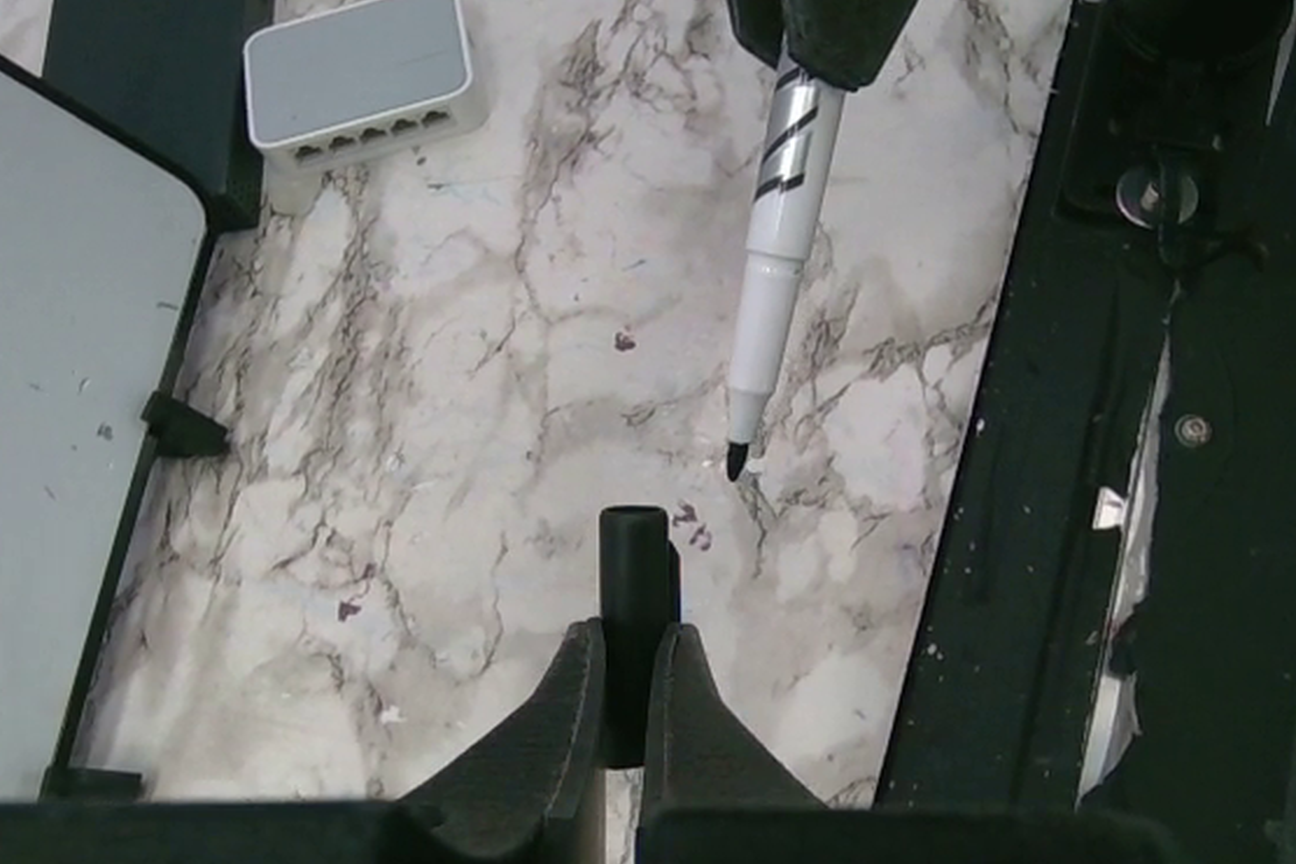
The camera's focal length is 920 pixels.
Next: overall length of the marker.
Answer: 2.3 inches
